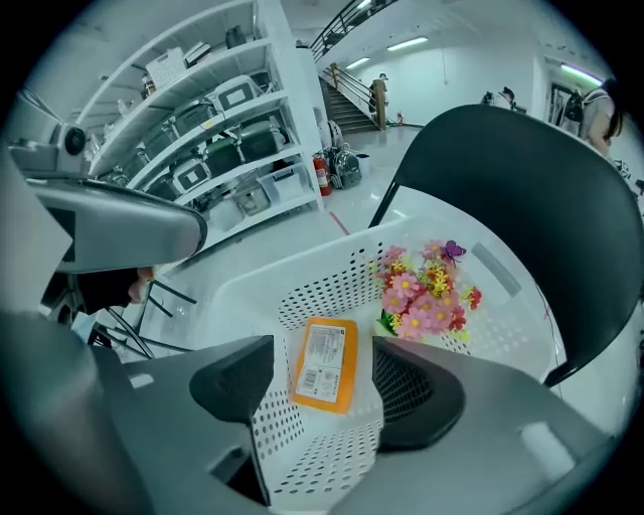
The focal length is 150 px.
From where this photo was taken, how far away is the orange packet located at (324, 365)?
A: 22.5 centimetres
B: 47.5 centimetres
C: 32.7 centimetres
A
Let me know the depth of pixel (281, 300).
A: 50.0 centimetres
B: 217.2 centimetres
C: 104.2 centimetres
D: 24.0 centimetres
D
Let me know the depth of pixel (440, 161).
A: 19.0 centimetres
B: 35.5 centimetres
A
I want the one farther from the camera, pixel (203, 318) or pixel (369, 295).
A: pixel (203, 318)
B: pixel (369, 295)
A
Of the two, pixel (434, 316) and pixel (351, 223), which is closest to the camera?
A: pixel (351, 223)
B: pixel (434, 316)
B
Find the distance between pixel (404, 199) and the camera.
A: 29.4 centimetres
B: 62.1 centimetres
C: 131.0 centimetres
C
